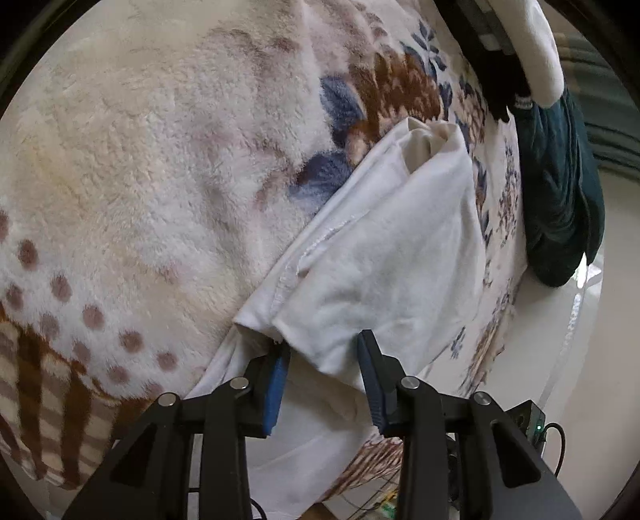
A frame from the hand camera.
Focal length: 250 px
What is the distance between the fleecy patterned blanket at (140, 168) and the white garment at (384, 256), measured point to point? about 12.5 cm
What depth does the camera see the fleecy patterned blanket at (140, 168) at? about 7.6 cm
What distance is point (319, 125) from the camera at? about 11.9 cm
